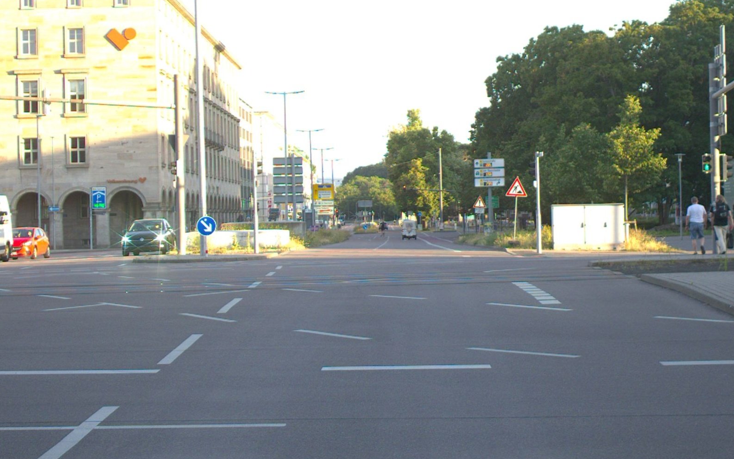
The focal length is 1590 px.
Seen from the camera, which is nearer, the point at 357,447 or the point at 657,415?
the point at 357,447

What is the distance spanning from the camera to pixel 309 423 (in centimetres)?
1065

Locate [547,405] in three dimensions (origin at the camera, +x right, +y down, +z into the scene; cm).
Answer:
(129, 125, 1136)

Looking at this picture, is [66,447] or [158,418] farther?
[158,418]

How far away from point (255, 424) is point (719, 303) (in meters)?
10.4

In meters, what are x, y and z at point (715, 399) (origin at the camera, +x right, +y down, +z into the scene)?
(2.56, 1.24, 11.65)

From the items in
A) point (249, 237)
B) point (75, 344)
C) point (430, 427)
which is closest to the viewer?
point (430, 427)

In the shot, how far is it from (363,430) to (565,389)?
2570mm

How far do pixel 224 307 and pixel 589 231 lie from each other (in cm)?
4047

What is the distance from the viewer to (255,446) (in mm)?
9769

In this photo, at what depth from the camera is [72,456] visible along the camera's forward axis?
31.0 ft

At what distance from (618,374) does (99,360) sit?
5003mm

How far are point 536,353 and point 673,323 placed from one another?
124 inches

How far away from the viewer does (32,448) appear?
31.9 feet

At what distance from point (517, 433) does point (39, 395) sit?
4.25 m

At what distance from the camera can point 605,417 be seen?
10.8 metres

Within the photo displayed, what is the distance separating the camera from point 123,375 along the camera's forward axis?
1382cm

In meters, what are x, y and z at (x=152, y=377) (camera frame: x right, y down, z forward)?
(-1.84, 1.25, 13.64)

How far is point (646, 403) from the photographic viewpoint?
37.2 feet

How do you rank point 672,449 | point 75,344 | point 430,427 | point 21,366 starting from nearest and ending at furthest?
point 672,449, point 430,427, point 21,366, point 75,344

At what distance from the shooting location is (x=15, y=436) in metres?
10.3

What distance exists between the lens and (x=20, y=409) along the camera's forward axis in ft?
38.2

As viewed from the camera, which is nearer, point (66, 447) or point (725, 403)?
point (66, 447)
